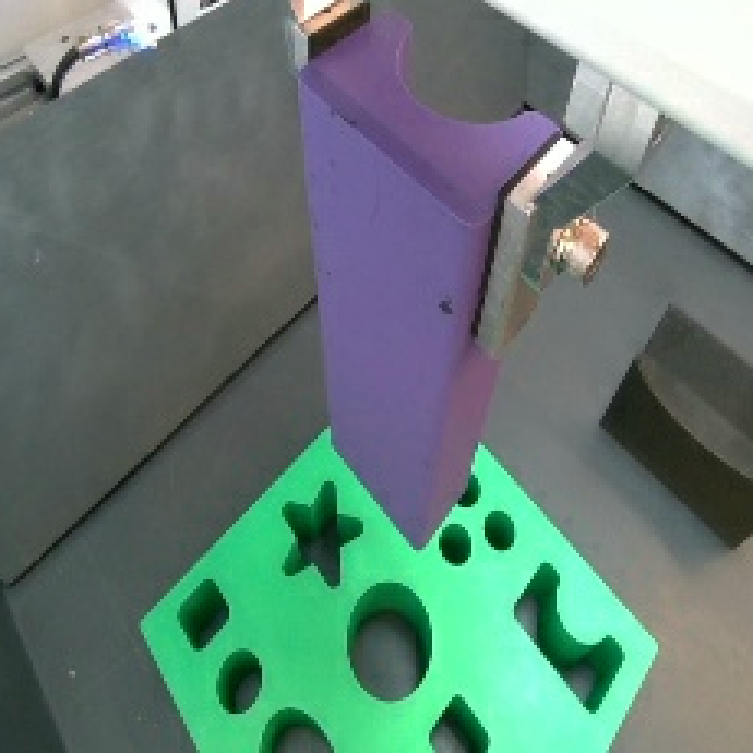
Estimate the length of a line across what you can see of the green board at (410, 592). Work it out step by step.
Real size ~ 27.2 cm
Endpoints: (171, 592), (610, 592)
Apparent size = 610 - 171 = 439 px
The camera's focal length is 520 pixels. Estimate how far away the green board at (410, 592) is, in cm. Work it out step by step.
Distance from the camera = focal length * real size / apparent size = 520 * 27.2 / 439 = 32.2 cm
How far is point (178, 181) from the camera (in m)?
0.394
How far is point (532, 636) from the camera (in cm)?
34.3
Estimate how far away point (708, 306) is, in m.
0.493
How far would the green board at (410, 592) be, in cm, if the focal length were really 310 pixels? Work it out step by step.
Distance from the camera = focal length * real size / apparent size = 310 * 27.2 / 439 = 19.2 cm
